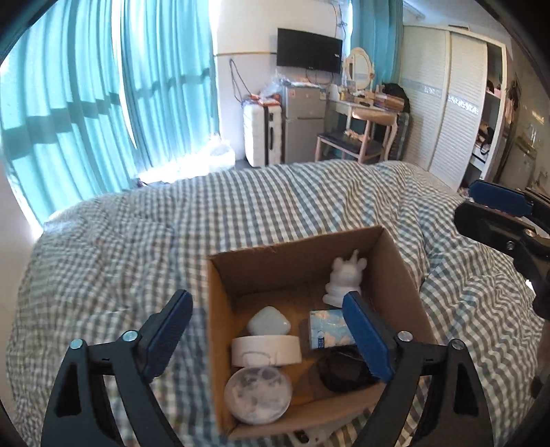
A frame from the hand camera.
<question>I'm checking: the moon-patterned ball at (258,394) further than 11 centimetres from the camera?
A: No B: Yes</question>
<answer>B</answer>
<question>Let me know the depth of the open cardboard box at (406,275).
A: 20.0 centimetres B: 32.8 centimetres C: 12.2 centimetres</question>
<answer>A</answer>
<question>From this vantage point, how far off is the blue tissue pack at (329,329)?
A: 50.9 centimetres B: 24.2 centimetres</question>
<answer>B</answer>
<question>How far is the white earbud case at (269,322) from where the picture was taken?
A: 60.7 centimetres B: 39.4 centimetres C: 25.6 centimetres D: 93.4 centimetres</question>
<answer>C</answer>
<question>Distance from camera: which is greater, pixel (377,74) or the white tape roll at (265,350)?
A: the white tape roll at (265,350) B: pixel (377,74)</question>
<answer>B</answer>
